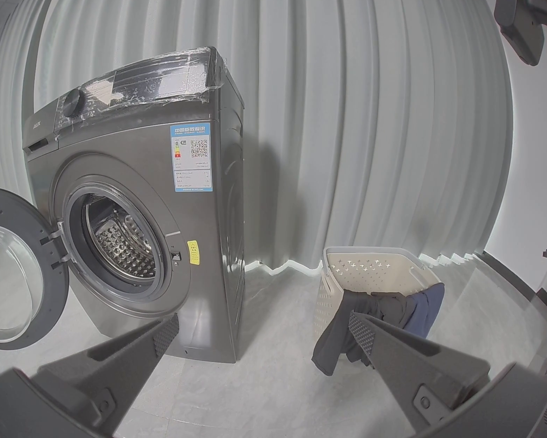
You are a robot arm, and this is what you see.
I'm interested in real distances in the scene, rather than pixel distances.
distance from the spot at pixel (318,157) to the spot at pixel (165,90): 752 mm.
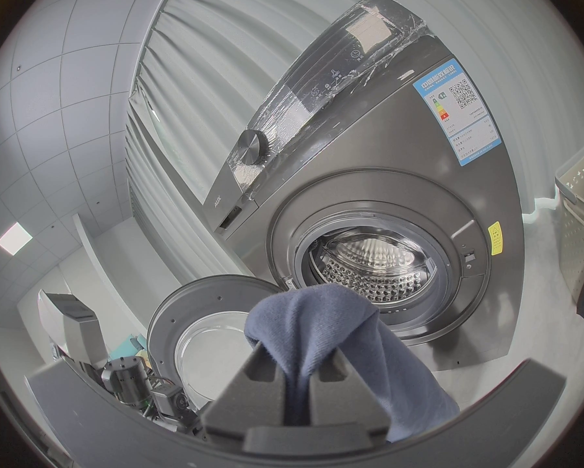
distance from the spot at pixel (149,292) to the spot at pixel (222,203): 3830 mm.
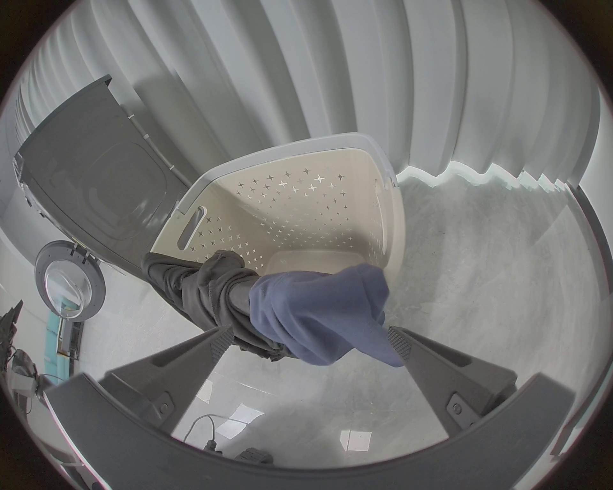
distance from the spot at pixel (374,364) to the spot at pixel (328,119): 717 mm.
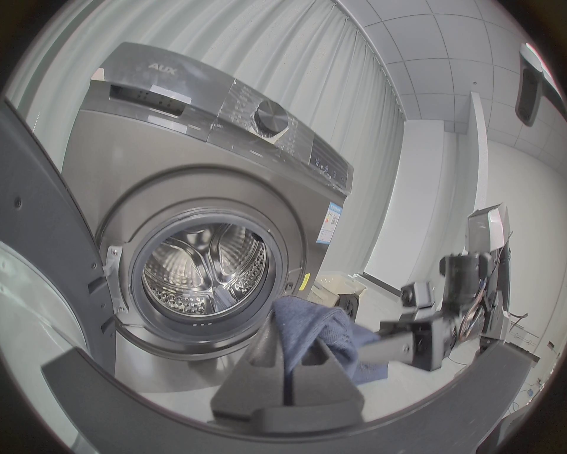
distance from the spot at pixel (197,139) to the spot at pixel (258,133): 95 mm.
